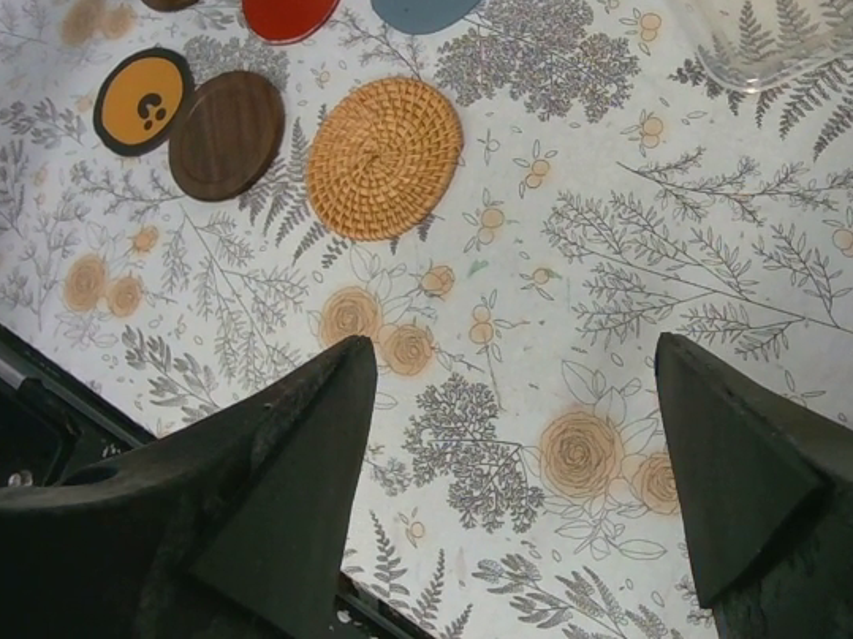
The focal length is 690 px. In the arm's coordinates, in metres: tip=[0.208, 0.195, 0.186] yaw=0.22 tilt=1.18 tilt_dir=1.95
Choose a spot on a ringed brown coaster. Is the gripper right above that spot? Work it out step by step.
Ringed brown coaster: at (386, 144)
Where the gripper would land: (659, 407)
Error right in the picture ≈ -0.144 m
Error up in the picture ≈ 0.151 m
Picture right, in the arm's axes = (cos(yaw), sin(yaw)) = (cos(0.22), sin(0.22)) = (0.976, 0.218)
Picture up, in the arm's axes = (-sin(yaw), cos(yaw)) = (-0.218, 0.976)
Move = error right · picture right + error up · picture up = -0.144 · (0.976, 0.218) + 0.151 · (-0.218, 0.976) = (-0.173, 0.116) m
Target = tip + move = (0.208, 0.195) + (-0.173, 0.116) = (0.035, 0.311) m
Length of the move = √((-0.173)² + 0.116²) = 0.208 m
Lined up (within 0.02 m)? 0.208 ≥ 0.02, so no
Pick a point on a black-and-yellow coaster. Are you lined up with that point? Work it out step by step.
Black-and-yellow coaster: at (149, 84)
Where the gripper would land: (659, 407)
Error right in the picture ≈ -0.341 m
Error up in the picture ≈ 0.232 m
Picture right, in the arm's axes = (cos(yaw), sin(yaw)) = (cos(0.22), sin(0.22)) = (0.976, 0.218)
Picture up, in the arm's axes = (-sin(yaw), cos(yaw)) = (-0.218, 0.976)
Move = error right · picture right + error up · picture up = -0.341 · (0.976, 0.218) + 0.232 · (-0.218, 0.976) = (-0.383, 0.152) m
Target = tip + move = (0.208, 0.195) + (-0.383, 0.152) = (-0.175, 0.347) m
Length of the move = √((-0.383)² + 0.152²) = 0.412 m
Lined up (within 0.02 m)? 0.412 ≥ 0.02, so no
